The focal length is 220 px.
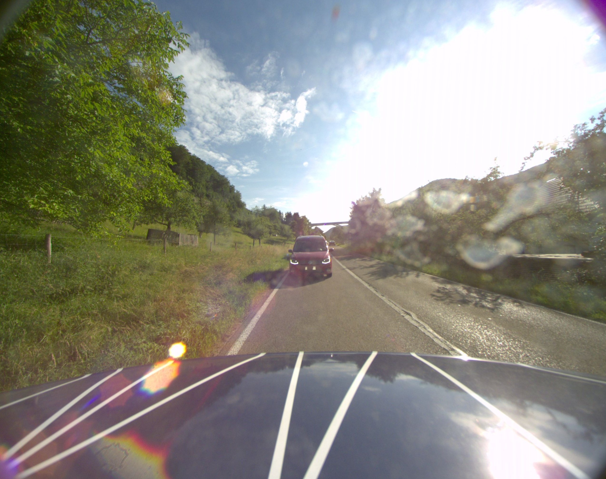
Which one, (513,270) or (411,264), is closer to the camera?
(513,270)

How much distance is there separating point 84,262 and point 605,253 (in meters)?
14.3

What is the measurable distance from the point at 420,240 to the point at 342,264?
5498mm

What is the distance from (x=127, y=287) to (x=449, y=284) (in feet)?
31.7

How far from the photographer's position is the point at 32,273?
436 cm

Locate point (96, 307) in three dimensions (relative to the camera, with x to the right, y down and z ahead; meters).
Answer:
(-4.27, 1.40, 4.46)

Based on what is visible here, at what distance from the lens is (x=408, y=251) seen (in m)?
14.8

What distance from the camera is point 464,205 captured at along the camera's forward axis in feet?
55.4

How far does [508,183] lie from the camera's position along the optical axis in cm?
1571

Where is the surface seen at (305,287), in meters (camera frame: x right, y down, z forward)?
(0.09, 1.74, 7.89)

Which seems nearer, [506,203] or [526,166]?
[526,166]

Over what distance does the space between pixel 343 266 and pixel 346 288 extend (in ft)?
19.5

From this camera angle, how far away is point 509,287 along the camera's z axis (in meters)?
6.18

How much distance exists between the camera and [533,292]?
19.6 feet

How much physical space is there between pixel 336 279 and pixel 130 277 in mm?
6859

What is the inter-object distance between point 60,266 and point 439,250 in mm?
16817

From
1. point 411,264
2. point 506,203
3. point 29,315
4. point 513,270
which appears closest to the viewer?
point 29,315

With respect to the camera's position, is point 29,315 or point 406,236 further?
point 406,236

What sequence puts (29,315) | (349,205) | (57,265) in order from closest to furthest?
(29,315) → (57,265) → (349,205)

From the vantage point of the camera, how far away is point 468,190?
55.2 ft

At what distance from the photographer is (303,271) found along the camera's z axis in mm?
8368

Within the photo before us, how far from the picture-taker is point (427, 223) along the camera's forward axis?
49.3ft

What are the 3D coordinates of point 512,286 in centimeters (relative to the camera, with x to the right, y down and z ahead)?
(637, 142, 660)
